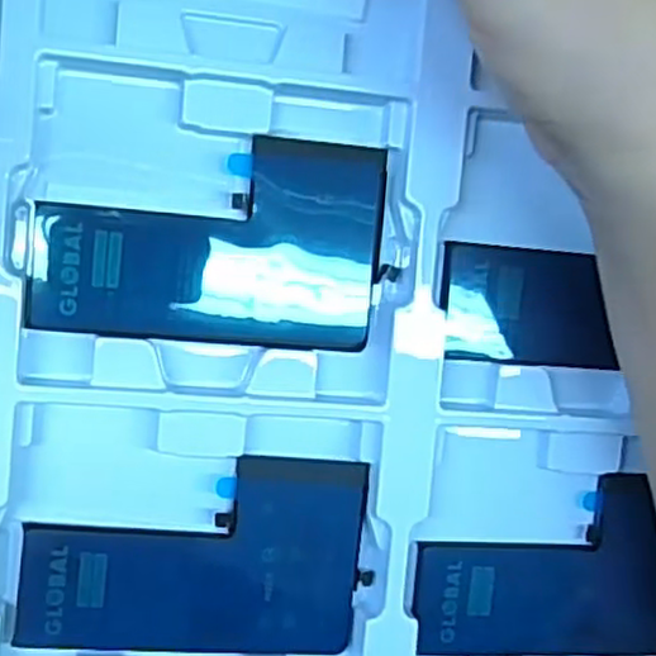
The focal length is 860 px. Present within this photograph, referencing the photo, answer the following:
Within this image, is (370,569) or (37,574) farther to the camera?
(370,569)

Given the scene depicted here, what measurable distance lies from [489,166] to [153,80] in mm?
115

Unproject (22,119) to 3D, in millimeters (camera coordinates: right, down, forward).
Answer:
(-91, -61, 245)

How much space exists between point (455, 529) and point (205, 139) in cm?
15.5

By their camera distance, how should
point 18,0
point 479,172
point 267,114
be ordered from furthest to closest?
1. point 479,172
2. point 267,114
3. point 18,0

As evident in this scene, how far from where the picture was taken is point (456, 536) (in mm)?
300

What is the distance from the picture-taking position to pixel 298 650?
0.283m

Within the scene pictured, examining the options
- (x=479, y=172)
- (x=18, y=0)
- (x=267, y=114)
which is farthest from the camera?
(x=479, y=172)

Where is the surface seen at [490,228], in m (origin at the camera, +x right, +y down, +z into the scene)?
(0.052, -0.033, 0.294)

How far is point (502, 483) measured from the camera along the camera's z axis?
1.006ft

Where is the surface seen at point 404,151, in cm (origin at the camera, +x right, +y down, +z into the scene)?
(2.3, -5.6, 28.2)

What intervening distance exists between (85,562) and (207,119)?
0.472 ft

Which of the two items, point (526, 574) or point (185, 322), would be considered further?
point (526, 574)

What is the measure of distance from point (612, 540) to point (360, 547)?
0.091 metres

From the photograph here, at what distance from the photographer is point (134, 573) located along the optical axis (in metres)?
0.267

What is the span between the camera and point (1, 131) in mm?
244

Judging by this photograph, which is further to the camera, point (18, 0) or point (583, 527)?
point (583, 527)

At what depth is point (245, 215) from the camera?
0.272 m

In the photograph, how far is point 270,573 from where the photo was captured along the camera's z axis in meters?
0.280

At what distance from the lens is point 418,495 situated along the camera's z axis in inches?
11.34

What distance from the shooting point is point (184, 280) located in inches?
10.51

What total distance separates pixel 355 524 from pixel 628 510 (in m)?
0.097

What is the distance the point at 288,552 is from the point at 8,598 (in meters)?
0.091
